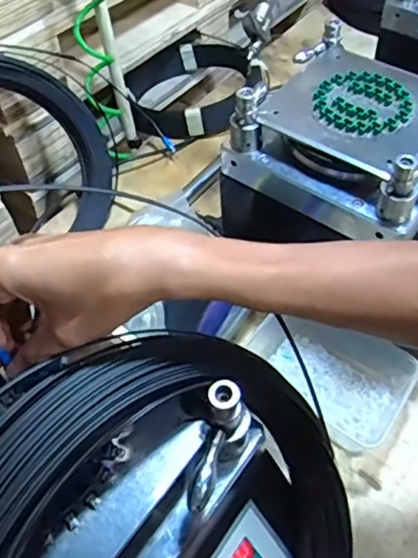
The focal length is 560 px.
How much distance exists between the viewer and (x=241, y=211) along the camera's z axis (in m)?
0.656

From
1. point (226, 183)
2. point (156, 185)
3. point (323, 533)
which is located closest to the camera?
point (323, 533)

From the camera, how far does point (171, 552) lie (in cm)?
37.0

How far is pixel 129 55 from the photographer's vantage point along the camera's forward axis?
0.937 meters

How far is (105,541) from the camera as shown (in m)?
0.341

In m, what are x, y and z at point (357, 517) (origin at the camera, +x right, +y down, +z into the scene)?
(0.150, 0.236, 0.590)

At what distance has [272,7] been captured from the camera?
2.065 ft

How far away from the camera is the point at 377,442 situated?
627 mm

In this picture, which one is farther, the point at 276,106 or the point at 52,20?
the point at 52,20

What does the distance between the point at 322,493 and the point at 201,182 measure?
1.779ft

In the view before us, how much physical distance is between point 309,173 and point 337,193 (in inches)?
1.47

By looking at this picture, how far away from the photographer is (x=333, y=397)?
0.656m

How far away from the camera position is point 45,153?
35.43 inches

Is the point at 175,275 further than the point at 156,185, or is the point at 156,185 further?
the point at 156,185

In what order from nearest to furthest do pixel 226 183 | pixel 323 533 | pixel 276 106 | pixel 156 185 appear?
pixel 323 533 < pixel 276 106 < pixel 226 183 < pixel 156 185

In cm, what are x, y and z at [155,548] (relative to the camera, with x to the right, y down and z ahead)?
(-3.2, 16.3, 37.1)

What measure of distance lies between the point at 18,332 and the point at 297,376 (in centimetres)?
37.3

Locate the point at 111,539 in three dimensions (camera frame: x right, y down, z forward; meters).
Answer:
(-0.054, 0.145, 0.342)

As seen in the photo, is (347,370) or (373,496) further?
(347,370)

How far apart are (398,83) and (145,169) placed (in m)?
0.467

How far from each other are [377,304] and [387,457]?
0.336m

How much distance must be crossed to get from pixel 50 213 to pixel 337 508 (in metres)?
0.705

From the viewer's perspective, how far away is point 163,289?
32.0 cm
